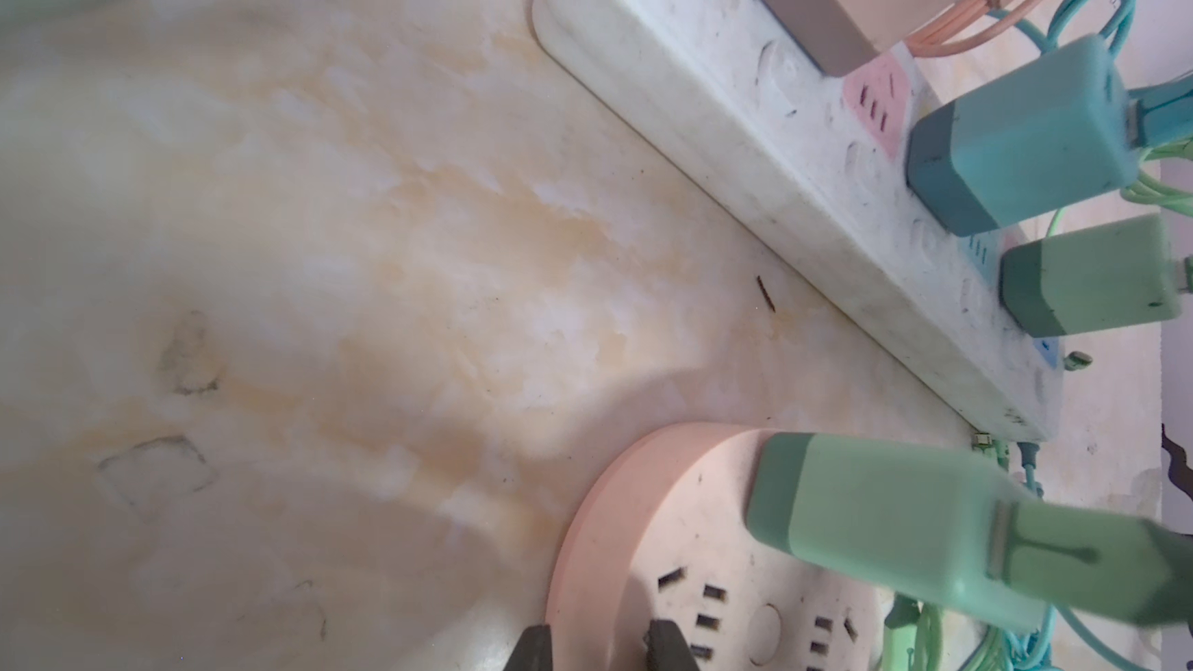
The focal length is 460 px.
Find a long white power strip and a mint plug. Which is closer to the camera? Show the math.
Long white power strip: pixel (749, 142), depth ≈ 12.3 cm
Mint plug: pixel (1091, 277), depth ≈ 17.5 cm
Depths: 12.3 < 17.5
Closer to the camera: long white power strip
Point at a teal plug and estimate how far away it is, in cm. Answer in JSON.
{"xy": [1018, 134], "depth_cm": 13.2}
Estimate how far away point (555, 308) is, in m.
0.12
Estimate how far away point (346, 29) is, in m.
0.10
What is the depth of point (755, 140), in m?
0.12
